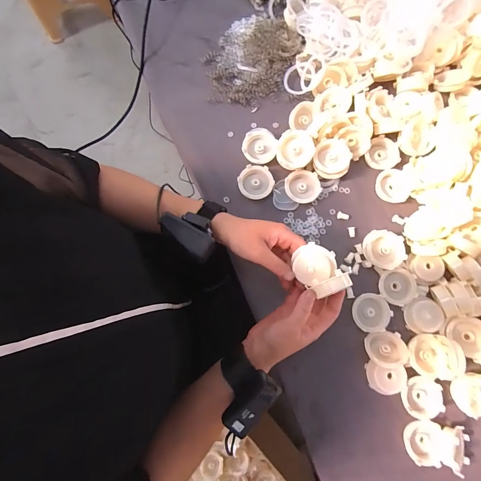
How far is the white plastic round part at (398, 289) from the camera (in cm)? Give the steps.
Edge pixels: (378, 286), (417, 286)
True size ≈ 5.8 cm
Apparent size = 417 − 378 = 39 px
Focal length ≈ 290 px
Distance = focal length × true size / apparent size = 290 × 5.8 / 39 = 43.1 cm
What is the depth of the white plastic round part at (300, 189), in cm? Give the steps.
Edge pixels: (284, 188), (322, 188)
True size ≈ 5.9 cm
Apparent size = 322 − 284 = 38 px
Distance = focal length × true size / apparent size = 290 × 5.9 / 38 = 45.0 cm
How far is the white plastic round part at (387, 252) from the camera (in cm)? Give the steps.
Edge pixels: (362, 250), (406, 250)
True size ≈ 6.5 cm
Apparent size = 406 − 362 = 44 px
Distance = focal length × true size / apparent size = 290 × 6.5 / 44 = 42.8 cm
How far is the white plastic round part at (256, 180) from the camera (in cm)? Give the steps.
Edge pixels: (237, 182), (275, 182)
True size ≈ 6.0 cm
Apparent size = 275 − 237 = 38 px
Distance = focal length × true size / apparent size = 290 × 6.0 / 38 = 45.8 cm
